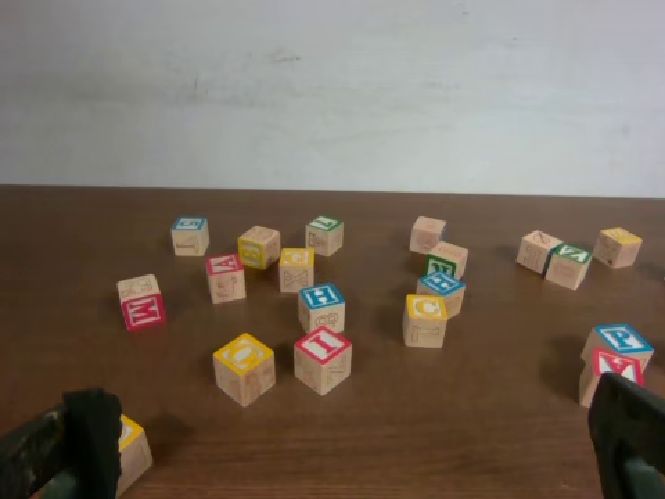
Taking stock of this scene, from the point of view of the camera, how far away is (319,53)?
1.801 ft

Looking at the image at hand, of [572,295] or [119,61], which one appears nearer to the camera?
[572,295]

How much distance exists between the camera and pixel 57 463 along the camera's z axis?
0.074 meters

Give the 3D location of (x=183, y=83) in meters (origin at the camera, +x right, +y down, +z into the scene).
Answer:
(-0.187, -0.208, 0.568)

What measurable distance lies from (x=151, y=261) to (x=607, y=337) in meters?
0.422

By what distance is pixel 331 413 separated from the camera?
30.5cm

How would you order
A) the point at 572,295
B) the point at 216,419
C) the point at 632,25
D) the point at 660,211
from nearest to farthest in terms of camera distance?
the point at 216,419
the point at 572,295
the point at 632,25
the point at 660,211

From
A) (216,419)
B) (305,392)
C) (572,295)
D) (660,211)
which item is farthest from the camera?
(660,211)

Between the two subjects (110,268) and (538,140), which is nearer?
(110,268)

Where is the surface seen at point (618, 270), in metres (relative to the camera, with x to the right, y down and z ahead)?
(0.306, 0.023, 0.473)

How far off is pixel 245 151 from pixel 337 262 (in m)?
0.234

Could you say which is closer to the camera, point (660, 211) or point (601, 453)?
point (601, 453)

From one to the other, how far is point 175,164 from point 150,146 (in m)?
0.039

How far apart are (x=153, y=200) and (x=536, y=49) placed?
525 millimetres

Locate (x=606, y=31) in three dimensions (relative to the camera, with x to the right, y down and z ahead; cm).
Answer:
(33.3, -26.5, 53.7)

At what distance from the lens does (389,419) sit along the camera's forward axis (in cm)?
30.2

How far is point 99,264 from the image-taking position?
46.5 cm

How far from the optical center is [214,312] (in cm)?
39.7

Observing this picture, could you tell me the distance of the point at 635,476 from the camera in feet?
0.255

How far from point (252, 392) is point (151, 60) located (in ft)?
1.453

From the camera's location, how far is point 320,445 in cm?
28.3

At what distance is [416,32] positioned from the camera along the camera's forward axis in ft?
1.762

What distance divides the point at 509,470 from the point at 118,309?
334 mm
